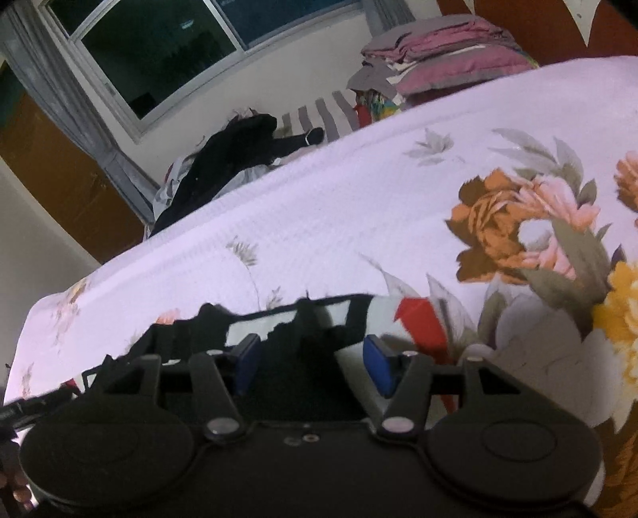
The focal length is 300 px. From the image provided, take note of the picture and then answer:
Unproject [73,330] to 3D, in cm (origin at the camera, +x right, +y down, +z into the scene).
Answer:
(-48.9, 12.2, 45.2)

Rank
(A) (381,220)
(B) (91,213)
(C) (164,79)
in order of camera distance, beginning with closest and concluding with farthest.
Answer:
(A) (381,220) < (C) (164,79) < (B) (91,213)

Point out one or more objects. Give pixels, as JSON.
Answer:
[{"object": "window", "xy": [160, 51]}]

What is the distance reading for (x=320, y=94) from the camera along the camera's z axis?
1.51 metres

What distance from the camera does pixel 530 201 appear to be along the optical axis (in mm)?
184

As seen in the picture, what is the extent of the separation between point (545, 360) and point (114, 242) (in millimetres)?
2680

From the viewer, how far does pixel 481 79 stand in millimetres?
568

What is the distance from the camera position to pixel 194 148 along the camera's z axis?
4.196 feet

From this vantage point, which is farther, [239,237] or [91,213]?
[91,213]

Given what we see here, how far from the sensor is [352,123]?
3.574 feet

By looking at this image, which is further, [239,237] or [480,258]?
[239,237]

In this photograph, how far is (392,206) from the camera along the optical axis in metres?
0.26

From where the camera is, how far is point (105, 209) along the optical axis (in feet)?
6.12

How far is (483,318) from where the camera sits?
161mm

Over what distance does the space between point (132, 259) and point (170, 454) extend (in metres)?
0.53

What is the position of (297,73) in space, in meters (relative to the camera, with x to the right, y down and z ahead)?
(-0.085, -1.125, 1.420)

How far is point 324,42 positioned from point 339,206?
5.167 feet

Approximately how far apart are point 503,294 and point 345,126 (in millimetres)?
1112
